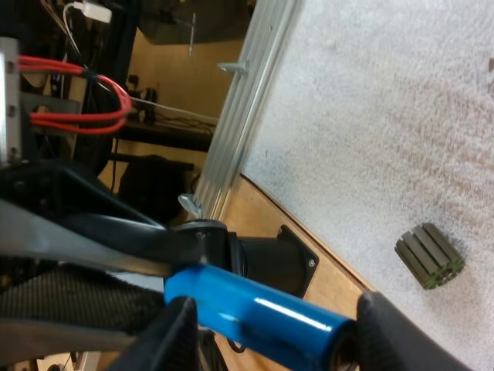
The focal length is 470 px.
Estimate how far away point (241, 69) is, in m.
0.657
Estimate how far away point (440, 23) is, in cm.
42.9
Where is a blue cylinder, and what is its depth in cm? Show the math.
Position in the image: (296, 332)
Opposite edges: (245, 346), (268, 288)
Size in pixels = sqrt((268 - 245)**2 + (346 - 288)**2) = 62 px
True size ~ 1.7 cm
Distance = focal length * true size / size in pixels = 470 * 1.7 / 62 = 12.9 cm
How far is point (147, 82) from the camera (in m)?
2.785
